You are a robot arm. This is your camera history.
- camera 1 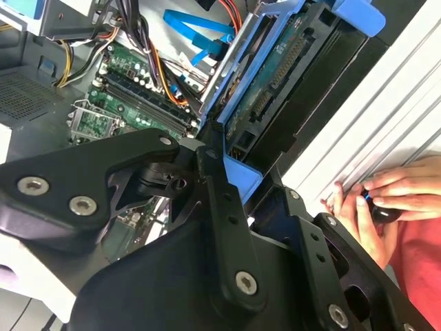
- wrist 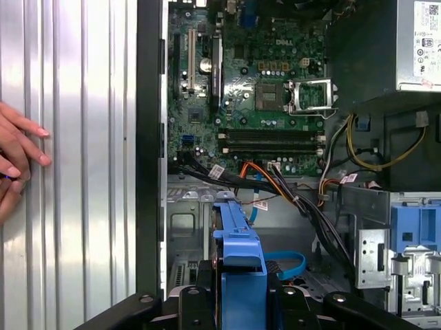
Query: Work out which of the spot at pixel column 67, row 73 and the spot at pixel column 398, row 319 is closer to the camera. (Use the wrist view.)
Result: the spot at pixel column 398, row 319
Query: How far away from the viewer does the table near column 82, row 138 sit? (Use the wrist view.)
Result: approx. 404 millimeters
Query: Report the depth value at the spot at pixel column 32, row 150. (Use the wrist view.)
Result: approx. 381 millimeters
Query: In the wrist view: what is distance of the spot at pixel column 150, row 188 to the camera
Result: approx. 241 millimeters
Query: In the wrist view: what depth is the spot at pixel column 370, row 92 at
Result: approx. 320 millimeters
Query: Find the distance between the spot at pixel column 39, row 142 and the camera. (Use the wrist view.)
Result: approx. 396 millimeters
